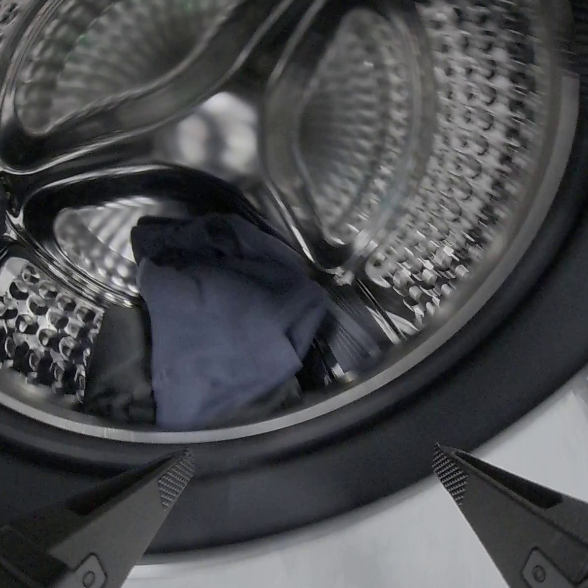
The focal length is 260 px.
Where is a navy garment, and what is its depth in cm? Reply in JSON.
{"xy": [237, 310], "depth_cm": 16.4}
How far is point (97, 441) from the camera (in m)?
0.109
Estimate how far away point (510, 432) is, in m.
0.106
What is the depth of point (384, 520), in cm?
11.8
